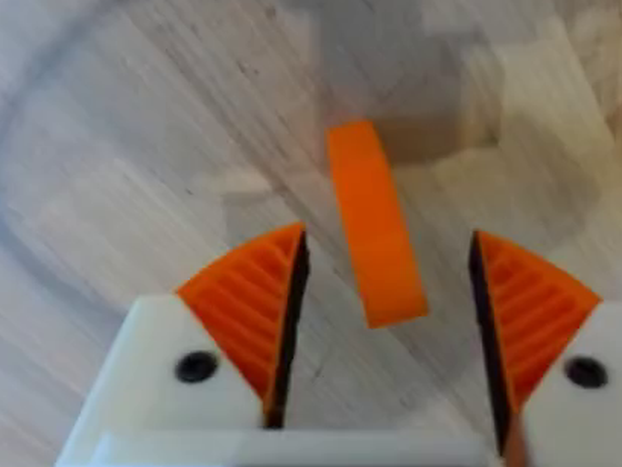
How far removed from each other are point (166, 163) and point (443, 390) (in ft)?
0.607

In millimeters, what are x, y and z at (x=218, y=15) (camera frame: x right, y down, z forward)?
(-34, -81, 213)

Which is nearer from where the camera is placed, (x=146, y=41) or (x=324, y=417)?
(x=146, y=41)

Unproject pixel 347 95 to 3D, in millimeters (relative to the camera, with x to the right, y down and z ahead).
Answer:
(15, -56, 226)

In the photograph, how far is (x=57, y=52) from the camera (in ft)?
0.718

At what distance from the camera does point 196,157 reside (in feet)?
0.780

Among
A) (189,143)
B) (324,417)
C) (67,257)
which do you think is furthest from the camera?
(324,417)

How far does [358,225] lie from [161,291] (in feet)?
0.414

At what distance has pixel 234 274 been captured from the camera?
180mm

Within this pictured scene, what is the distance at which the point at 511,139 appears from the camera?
0.235 m

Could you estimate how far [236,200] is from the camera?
9.71 inches

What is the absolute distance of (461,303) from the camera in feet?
0.898

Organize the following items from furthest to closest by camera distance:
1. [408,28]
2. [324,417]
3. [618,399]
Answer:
1. [324,417]
2. [408,28]
3. [618,399]

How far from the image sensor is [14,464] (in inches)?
12.37

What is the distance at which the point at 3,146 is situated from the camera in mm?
235

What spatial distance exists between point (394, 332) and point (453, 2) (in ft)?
0.517

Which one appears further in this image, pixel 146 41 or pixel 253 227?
pixel 253 227

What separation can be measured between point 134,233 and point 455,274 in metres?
0.148

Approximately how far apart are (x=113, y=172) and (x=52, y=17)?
61 mm

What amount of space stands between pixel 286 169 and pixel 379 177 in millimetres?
67

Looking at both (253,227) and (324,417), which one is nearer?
(253,227)

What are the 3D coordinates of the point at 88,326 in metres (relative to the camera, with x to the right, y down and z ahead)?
(-0.103, 0.043, 0.275)

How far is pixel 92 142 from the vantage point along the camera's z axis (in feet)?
0.769
